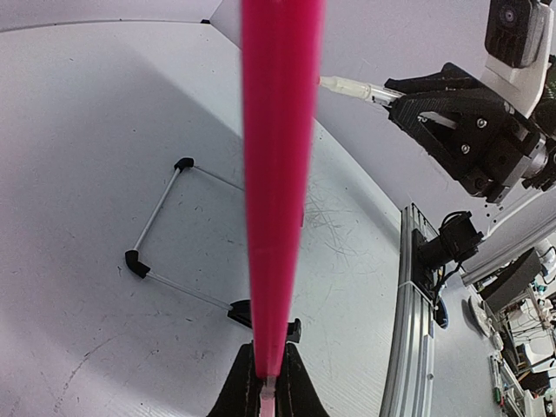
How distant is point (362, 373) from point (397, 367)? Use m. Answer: 0.078 meters
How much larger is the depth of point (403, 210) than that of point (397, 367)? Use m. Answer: 0.380 meters
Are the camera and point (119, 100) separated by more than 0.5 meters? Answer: No
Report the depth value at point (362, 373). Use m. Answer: 0.313 meters
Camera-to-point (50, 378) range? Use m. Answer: 0.137 meters
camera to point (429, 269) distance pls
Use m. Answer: 0.564 meters
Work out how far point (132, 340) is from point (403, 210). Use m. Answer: 0.710 meters
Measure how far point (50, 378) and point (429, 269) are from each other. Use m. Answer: 0.652 meters
